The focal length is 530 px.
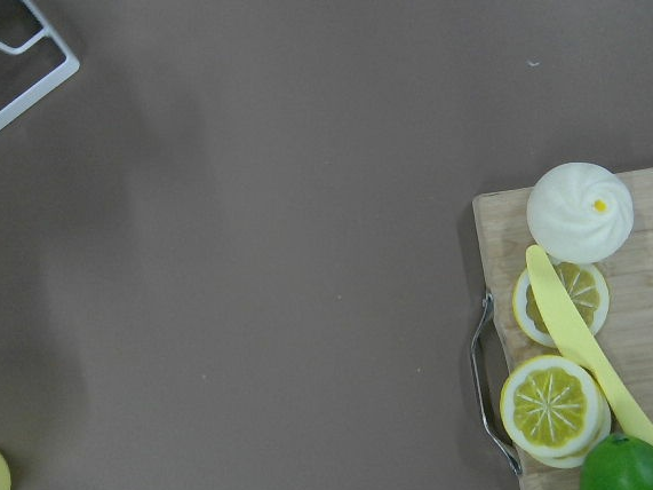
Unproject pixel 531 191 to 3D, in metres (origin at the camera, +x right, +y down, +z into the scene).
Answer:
(0.129, -0.034, 0.331)

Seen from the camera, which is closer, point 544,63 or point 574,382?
point 574,382

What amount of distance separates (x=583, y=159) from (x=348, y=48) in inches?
6.81

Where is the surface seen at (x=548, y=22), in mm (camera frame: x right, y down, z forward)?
(149, -150, 352)

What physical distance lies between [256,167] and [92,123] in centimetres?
11.5

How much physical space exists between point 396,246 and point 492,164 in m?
0.084

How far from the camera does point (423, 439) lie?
0.341 meters

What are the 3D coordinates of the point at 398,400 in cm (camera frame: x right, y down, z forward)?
(4.7, 10.0, 34.3)

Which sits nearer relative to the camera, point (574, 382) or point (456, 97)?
point (574, 382)

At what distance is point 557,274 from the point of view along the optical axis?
32.3cm

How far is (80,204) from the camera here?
359 millimetres

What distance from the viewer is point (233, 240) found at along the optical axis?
35.3 centimetres

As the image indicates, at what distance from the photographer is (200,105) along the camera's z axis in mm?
359

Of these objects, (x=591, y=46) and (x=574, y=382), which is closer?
(x=574, y=382)

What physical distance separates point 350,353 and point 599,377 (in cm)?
15.2

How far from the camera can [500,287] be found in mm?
330

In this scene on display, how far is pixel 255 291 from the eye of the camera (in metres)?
0.350

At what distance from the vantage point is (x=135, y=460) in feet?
1.142

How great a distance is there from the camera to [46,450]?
0.351 m

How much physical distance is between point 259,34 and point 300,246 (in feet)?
0.478

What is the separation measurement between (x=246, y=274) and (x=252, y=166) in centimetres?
7.1
